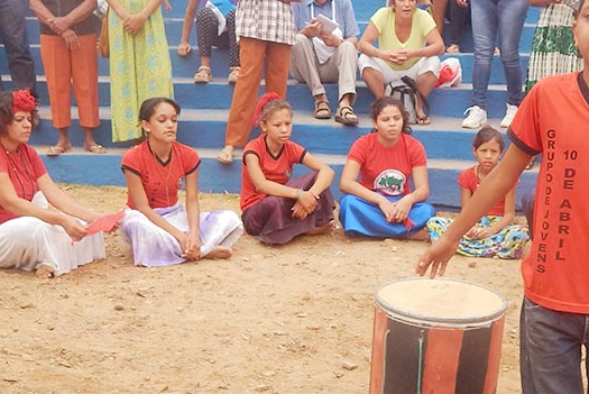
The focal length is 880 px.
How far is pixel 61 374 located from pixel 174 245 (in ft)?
6.35

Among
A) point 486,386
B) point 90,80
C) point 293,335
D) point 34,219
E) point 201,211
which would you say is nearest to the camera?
point 486,386

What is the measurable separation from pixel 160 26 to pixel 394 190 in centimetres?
285

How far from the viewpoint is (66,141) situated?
8269 millimetres

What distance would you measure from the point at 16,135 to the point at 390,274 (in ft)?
8.52

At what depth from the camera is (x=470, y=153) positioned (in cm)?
764

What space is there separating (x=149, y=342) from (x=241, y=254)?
1778mm

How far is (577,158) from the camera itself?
8.30 feet

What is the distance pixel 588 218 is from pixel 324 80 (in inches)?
234

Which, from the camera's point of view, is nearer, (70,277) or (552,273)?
(552,273)

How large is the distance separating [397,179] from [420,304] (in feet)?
10.6

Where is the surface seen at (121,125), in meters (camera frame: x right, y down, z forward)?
(-1.58, -0.65, 8.22)

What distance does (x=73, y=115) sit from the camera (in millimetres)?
9106

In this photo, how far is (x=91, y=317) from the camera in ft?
16.4

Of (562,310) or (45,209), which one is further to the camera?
(45,209)

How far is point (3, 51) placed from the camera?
989cm

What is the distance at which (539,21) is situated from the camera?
7.66 meters

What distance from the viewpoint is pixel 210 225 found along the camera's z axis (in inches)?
249

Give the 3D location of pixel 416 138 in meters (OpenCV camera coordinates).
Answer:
(1.05, -0.49, 7.50)

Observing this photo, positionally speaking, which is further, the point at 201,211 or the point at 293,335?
the point at 201,211

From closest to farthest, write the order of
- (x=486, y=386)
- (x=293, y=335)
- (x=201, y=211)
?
(x=486, y=386) → (x=293, y=335) → (x=201, y=211)

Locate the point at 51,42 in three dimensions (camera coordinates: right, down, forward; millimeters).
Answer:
(-2173, -1375, 8122)

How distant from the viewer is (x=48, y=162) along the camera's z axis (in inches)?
320
